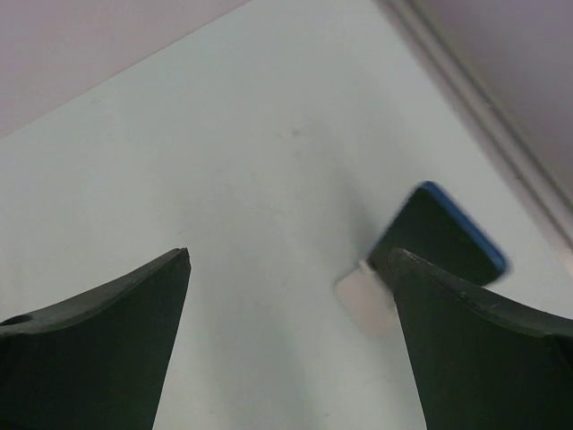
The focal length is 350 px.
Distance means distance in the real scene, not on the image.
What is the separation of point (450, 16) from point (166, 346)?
514 millimetres

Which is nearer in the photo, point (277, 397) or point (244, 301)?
point (277, 397)

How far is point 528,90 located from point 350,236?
25.3 centimetres

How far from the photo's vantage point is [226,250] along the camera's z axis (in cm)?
41.3

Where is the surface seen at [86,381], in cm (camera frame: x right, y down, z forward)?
(-4.5, 3.6, 7.6)

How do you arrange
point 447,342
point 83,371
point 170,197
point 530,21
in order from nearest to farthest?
point 83,371 → point 447,342 → point 530,21 → point 170,197

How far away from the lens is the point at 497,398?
7.3cm

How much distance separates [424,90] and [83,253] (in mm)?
478

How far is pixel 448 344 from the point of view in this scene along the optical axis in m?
0.094

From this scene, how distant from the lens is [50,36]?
453 millimetres

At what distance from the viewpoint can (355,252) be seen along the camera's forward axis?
0.379 meters

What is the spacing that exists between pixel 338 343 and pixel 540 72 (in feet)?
1.134

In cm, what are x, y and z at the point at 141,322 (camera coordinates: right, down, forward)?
(-4.4, 3.1, 10.4)

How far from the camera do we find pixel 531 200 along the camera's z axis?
378mm

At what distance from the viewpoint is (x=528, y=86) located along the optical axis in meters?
0.377

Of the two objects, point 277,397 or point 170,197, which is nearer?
point 277,397

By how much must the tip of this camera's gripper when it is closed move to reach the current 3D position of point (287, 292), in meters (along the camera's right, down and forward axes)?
(-0.002, 0.065, 0.233)

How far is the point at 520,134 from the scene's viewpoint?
0.400 meters

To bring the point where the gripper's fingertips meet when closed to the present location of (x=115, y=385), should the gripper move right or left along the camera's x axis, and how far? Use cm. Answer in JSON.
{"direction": "left", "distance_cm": 4.4}

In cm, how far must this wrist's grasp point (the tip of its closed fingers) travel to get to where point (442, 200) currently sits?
11.3

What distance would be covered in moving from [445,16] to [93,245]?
554mm

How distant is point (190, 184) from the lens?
449 millimetres

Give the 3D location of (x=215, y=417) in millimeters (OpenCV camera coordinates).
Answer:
(-79, 209, 363)

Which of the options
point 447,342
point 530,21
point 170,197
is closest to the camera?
point 447,342

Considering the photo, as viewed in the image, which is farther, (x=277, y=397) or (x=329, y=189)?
(x=329, y=189)

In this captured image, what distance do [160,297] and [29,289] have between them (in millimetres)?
462

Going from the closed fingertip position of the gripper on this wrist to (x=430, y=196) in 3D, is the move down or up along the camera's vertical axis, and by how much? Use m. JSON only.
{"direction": "up", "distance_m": 0.030}
